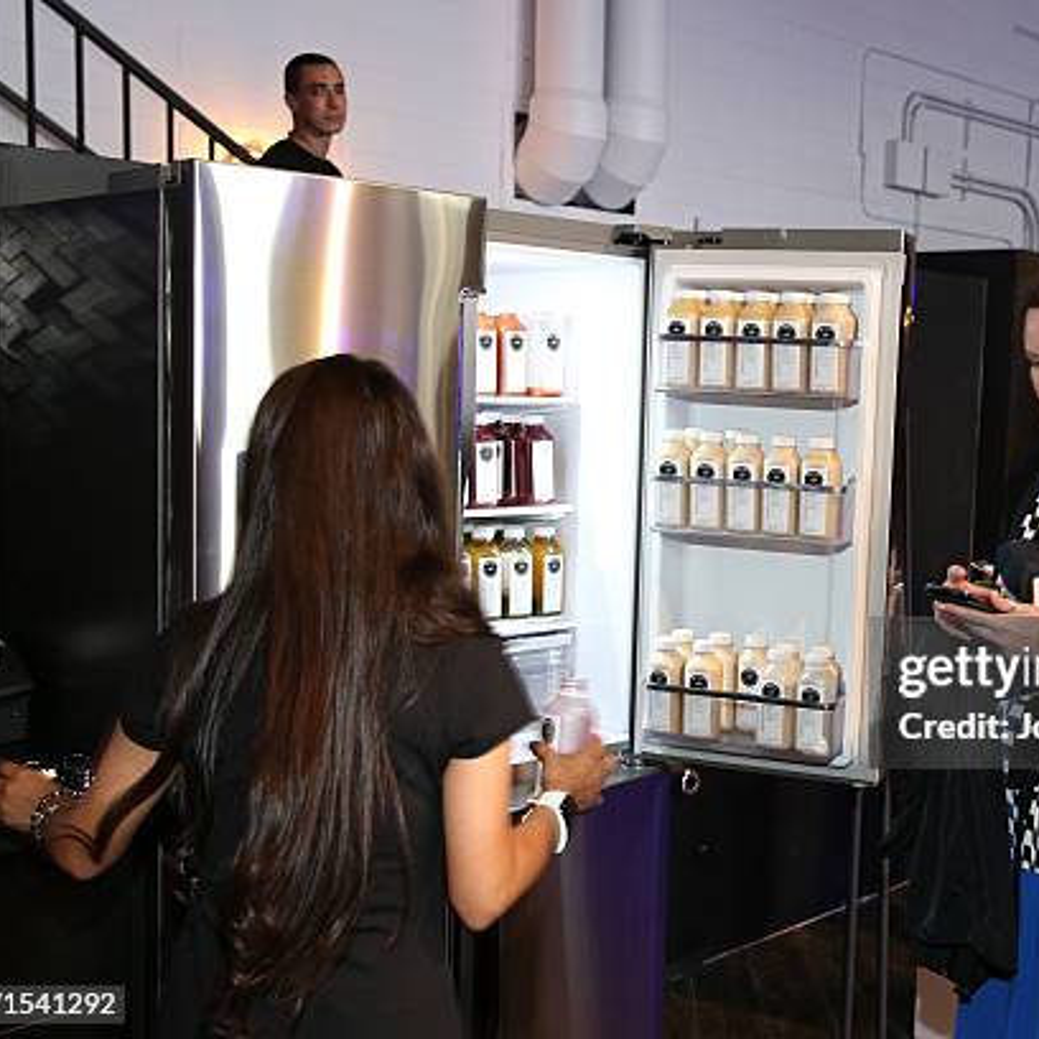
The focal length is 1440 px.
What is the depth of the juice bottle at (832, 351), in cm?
291.0
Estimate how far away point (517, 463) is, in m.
3.131
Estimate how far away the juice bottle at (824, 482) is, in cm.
295.7
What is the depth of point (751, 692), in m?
3.103
